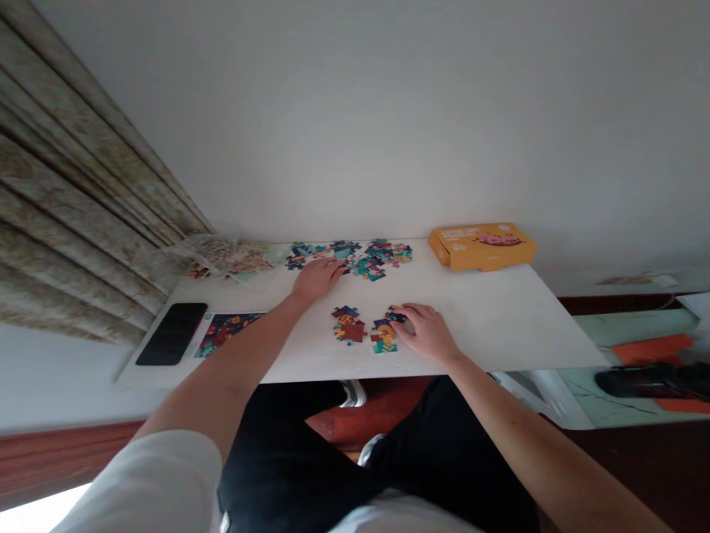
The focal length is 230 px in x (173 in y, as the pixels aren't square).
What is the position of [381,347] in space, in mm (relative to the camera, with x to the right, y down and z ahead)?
(51, 210, 449)

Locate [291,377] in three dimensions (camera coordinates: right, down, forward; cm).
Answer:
(-11.5, 26.7, 41.7)

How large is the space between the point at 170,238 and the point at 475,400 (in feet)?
2.388

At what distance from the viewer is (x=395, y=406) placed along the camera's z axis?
3.078ft

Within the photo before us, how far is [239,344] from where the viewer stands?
0.310 meters

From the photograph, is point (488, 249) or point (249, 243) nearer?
point (488, 249)

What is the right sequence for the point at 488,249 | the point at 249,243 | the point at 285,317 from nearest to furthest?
the point at 285,317, the point at 488,249, the point at 249,243

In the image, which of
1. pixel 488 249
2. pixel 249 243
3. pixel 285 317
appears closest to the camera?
pixel 285 317

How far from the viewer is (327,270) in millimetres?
508

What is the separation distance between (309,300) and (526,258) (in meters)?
0.555

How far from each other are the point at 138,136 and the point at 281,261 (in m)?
0.389

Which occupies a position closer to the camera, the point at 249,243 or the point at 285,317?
the point at 285,317

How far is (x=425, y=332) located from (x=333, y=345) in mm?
179

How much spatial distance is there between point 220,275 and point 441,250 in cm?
54.3

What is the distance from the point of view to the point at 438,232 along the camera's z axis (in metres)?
0.611

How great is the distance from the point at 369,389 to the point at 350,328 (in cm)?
74.6

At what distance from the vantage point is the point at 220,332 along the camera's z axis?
484 mm

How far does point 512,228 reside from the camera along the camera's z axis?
61.9cm

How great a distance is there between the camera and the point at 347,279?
576 mm

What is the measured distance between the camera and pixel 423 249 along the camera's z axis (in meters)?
0.642

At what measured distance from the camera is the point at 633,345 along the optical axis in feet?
2.377

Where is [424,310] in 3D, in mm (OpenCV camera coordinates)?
(137, 115, 457)
